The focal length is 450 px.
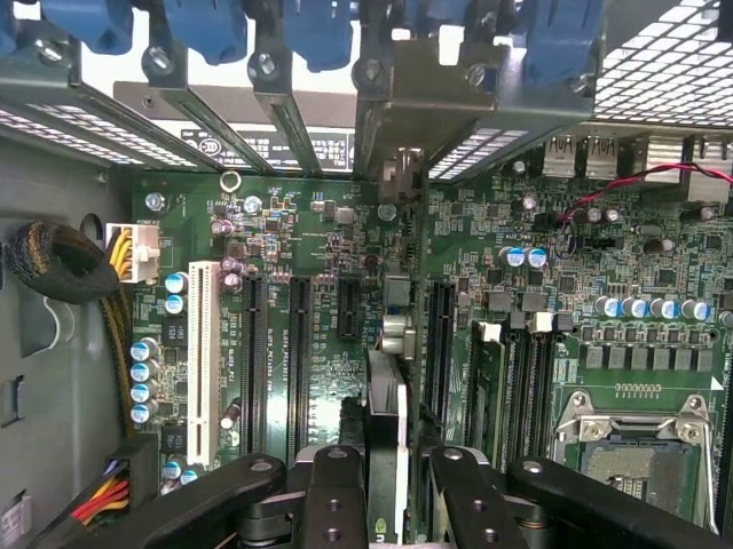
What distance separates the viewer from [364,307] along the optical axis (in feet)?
0.657

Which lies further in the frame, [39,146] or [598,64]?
[39,146]

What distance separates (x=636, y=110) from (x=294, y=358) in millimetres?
161

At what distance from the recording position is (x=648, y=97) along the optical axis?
0.441 ft

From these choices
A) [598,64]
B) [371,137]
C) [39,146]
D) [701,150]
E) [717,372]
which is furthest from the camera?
[717,372]

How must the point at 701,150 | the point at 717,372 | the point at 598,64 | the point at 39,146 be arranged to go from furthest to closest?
the point at 717,372 > the point at 701,150 > the point at 39,146 > the point at 598,64

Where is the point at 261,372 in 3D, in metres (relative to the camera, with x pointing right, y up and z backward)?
(-0.046, -0.041, -0.200)

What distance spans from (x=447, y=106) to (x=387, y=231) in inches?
4.33

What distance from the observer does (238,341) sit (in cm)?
20.0

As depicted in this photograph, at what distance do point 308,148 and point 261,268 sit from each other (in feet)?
0.235

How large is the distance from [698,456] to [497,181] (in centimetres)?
16.2

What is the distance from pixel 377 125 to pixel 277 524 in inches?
3.55

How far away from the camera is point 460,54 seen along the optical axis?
87 millimetres

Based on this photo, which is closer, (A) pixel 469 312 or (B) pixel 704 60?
(B) pixel 704 60

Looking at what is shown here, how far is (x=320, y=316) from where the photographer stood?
0.657 feet

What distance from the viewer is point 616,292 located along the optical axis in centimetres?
20.4

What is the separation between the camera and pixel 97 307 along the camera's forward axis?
0.603 feet

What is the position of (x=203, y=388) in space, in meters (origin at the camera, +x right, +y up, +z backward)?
(-0.069, -0.046, -0.190)

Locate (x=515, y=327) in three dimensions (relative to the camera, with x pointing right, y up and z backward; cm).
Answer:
(6.2, -2.0, -18.5)

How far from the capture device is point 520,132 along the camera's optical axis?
0.341 ft

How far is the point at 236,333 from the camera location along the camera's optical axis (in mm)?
199

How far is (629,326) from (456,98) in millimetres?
166

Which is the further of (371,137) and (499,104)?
(371,137)
